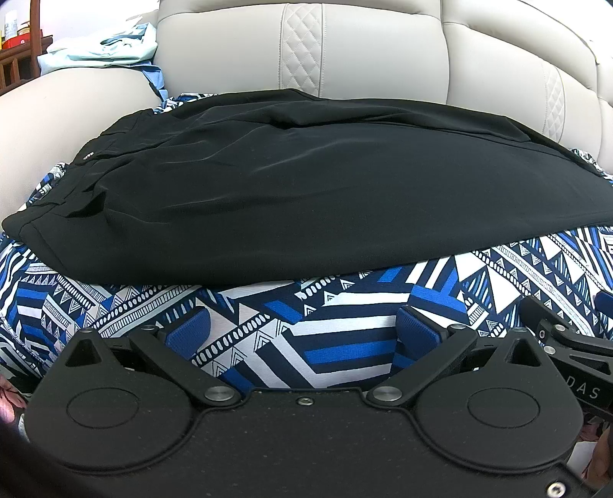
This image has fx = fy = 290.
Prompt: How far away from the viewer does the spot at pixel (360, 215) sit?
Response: Around 19.3cm

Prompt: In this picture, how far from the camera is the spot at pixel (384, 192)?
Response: Around 21.0cm

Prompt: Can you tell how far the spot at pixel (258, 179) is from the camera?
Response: Around 21.5cm

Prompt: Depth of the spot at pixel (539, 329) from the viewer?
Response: Around 12.3cm

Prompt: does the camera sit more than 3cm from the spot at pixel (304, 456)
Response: Yes

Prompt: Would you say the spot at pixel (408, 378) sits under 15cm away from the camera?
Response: Yes

